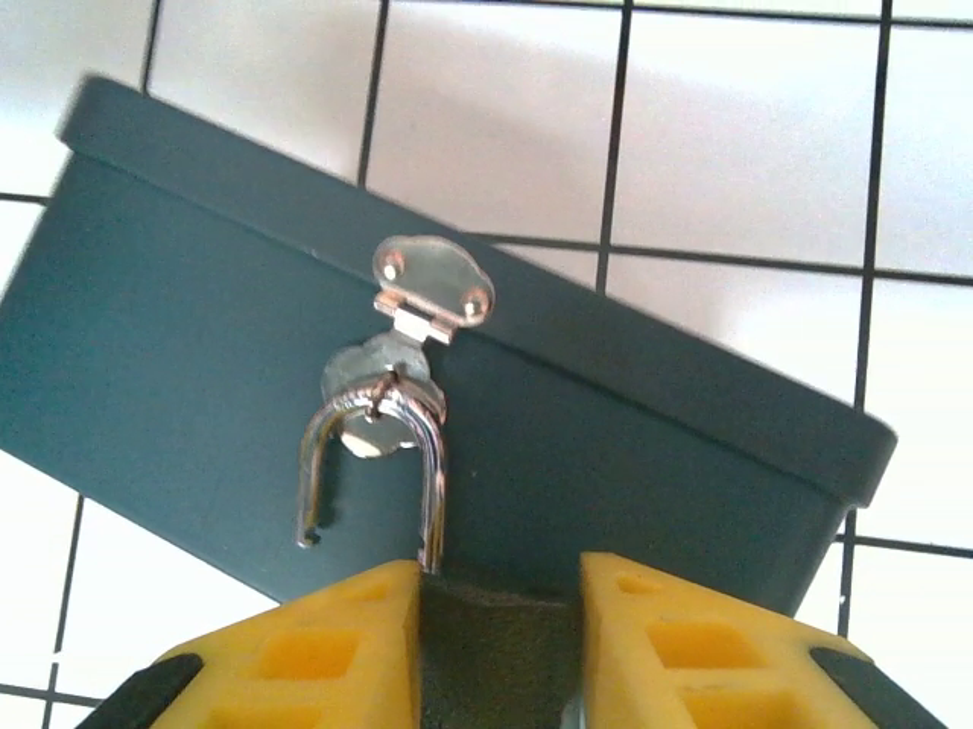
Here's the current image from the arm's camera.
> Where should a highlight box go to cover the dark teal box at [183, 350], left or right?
Left
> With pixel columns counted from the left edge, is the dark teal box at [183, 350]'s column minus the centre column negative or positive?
Negative
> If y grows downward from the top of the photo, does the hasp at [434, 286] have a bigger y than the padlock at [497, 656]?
No
